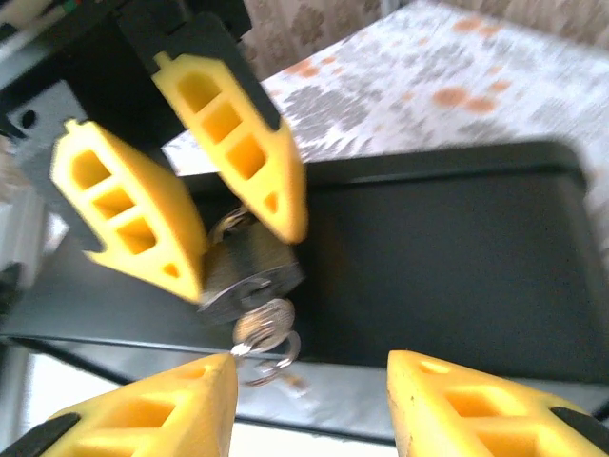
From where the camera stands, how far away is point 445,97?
0.452 meters

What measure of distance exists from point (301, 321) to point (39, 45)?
0.371ft

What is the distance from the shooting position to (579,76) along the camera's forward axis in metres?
0.405

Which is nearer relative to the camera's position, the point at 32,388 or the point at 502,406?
the point at 502,406

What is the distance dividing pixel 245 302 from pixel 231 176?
3.8cm

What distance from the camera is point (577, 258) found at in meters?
0.107

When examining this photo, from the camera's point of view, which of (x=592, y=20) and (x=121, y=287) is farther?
(x=592, y=20)

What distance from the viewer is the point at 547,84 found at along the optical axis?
0.412 metres

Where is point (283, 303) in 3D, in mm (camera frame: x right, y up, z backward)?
(-7, -22, -109)

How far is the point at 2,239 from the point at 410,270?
2.167ft

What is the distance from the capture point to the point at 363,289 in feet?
0.388

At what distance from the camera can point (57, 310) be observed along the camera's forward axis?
0.509ft

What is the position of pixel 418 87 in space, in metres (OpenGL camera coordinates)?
(0.145, 0.184, -0.483)

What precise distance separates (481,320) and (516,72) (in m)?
0.447

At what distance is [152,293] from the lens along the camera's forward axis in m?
0.144

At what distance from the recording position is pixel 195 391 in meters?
0.071

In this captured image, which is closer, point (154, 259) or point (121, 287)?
point (154, 259)

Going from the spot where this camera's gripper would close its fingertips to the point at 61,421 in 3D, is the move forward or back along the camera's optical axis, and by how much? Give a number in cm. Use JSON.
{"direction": "back", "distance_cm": 3.1}

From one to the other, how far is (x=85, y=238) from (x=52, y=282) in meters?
0.076

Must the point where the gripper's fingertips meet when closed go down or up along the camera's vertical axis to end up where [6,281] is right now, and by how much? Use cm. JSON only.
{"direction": "down", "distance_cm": 3.3}

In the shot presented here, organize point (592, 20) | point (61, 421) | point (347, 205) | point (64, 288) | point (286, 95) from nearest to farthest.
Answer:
point (61, 421)
point (347, 205)
point (64, 288)
point (592, 20)
point (286, 95)

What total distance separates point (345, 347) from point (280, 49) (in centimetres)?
69.1

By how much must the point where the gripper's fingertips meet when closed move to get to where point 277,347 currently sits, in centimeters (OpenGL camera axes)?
(-1.0, -0.1, -1.9)

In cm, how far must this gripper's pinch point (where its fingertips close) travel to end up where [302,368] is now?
2.3

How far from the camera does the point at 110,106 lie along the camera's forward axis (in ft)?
0.437

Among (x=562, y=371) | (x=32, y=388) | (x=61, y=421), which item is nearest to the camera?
(x=61, y=421)

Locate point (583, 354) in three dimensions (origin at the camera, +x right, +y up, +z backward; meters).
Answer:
(0.069, -0.032, -0.092)
